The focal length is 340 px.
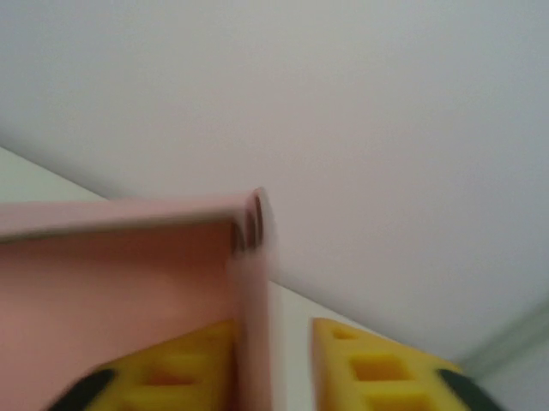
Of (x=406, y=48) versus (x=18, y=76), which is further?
(x=18, y=76)

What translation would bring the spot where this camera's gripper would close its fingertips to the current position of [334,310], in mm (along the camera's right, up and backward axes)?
(98, -142, -470)

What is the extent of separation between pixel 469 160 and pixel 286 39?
260mm

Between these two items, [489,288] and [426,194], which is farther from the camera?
[489,288]

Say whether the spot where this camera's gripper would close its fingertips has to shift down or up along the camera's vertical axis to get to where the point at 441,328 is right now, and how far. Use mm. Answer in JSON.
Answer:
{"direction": "down", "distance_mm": 168}

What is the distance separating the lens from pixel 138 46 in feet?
1.332

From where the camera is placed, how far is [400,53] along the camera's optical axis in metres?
0.359

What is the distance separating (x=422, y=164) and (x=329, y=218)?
5.58 inches

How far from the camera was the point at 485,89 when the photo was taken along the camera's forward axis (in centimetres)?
36.1

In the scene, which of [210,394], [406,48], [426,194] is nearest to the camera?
[210,394]

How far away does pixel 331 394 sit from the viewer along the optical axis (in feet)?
0.217

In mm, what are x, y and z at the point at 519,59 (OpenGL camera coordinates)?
(251, 150, -342)

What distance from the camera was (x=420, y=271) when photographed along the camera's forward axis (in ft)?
1.629

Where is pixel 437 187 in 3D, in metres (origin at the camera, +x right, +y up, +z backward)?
(0.206, 0.023, -0.426)

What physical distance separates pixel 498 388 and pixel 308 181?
453mm

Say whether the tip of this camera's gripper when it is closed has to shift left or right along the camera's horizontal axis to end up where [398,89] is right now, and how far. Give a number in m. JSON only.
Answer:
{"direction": "right", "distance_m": 0.137}

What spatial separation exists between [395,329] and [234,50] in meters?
0.498

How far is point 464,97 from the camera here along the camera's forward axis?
1.209ft

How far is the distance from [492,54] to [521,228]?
9.00 inches

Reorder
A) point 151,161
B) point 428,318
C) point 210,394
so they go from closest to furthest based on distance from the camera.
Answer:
point 210,394, point 151,161, point 428,318

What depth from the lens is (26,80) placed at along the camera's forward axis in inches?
17.97

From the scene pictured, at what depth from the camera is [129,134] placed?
469 millimetres

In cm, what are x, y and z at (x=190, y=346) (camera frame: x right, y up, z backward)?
(-1.9, -3.1, -7.4)

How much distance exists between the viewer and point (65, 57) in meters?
0.430

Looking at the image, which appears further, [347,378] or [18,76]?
[18,76]

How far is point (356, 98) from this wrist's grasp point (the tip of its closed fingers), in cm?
35.0

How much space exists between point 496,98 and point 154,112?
0.411m
